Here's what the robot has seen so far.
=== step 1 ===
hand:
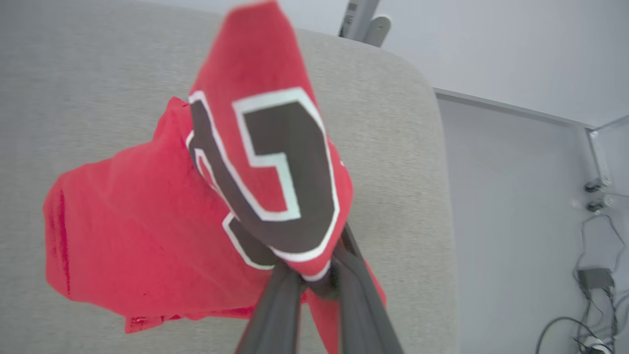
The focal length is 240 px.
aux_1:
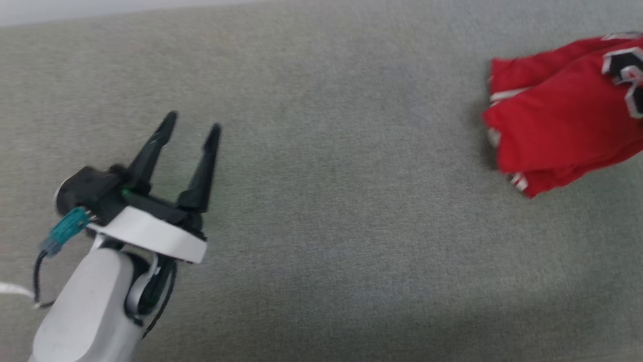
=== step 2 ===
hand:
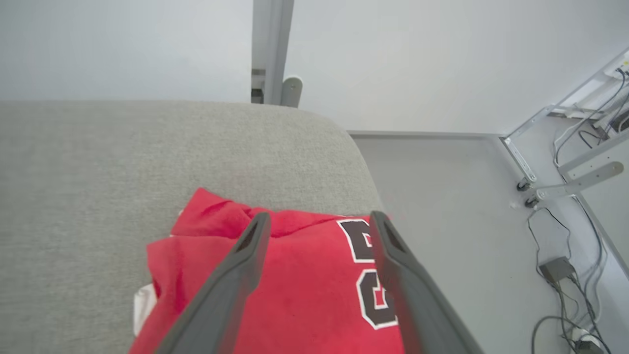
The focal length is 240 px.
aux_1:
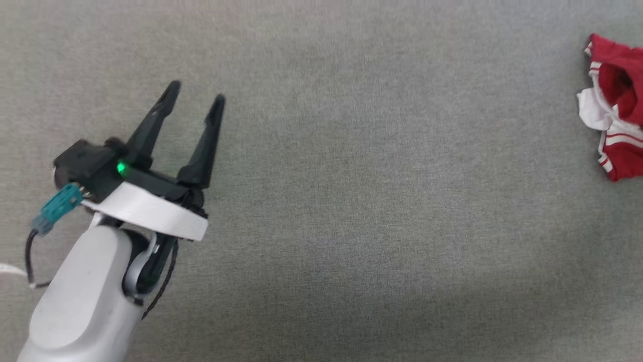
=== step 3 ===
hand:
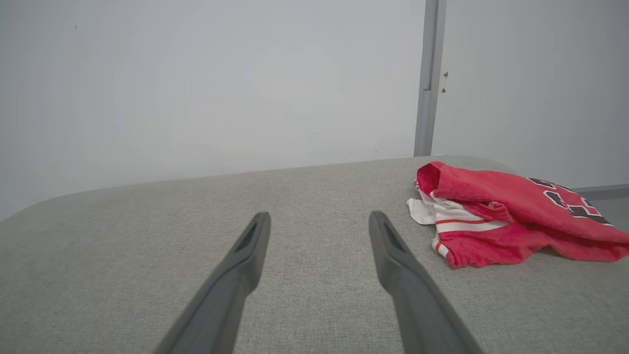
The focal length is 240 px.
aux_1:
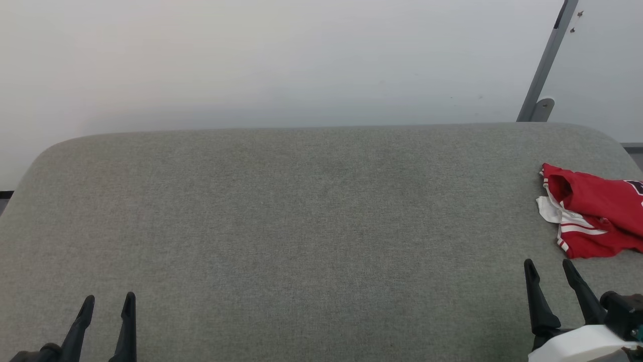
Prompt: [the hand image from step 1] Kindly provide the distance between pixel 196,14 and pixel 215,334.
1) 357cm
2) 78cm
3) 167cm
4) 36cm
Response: 4)

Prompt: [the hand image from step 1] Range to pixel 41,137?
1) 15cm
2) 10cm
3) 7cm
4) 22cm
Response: 4)

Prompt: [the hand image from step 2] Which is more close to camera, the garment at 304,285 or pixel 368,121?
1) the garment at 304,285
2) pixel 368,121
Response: 1)

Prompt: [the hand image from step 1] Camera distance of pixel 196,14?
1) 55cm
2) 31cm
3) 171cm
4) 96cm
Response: 2)

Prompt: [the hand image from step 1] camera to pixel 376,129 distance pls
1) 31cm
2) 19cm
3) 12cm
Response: 1)

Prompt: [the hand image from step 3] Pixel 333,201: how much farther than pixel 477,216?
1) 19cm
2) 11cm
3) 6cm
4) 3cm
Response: 2)

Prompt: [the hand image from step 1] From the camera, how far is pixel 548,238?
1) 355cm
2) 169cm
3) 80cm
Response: 3)

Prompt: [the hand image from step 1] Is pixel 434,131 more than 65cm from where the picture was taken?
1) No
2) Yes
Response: 1)

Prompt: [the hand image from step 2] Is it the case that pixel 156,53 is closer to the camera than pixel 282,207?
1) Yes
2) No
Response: 2)

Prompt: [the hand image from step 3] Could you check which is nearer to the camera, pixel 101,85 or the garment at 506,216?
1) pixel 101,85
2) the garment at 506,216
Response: 2)

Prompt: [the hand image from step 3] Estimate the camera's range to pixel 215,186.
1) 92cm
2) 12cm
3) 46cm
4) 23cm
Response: 3)

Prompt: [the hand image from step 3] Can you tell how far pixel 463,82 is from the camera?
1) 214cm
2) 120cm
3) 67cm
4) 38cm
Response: 3)

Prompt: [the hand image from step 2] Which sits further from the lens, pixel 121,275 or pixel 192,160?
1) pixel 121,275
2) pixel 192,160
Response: 2)

